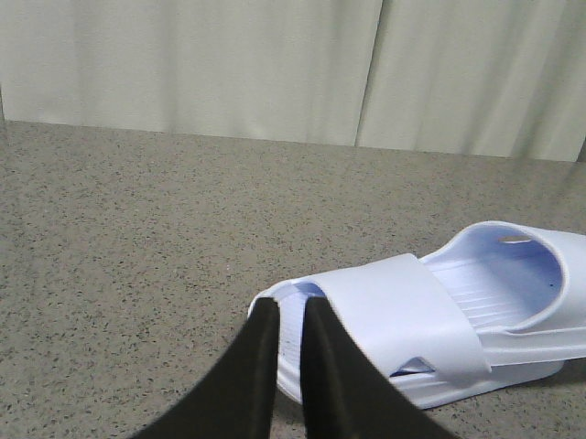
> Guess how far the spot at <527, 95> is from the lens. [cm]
It's 66.8 centimetres away.
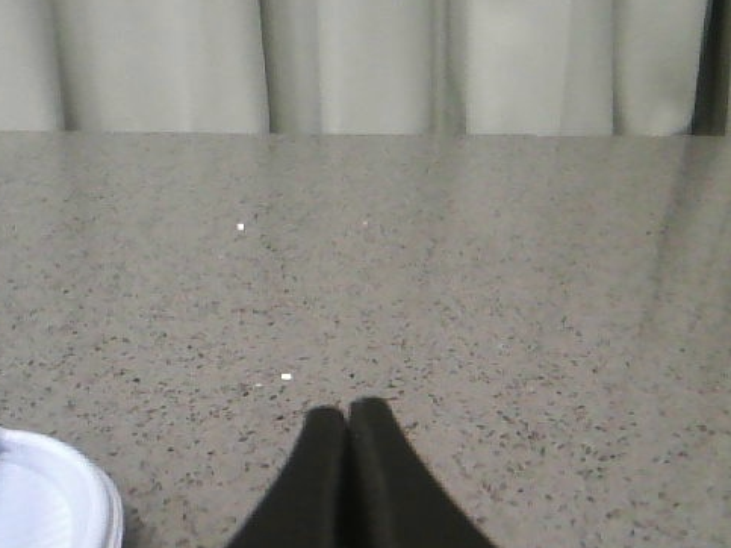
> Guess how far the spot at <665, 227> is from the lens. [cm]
It's 44.6 centimetres away.
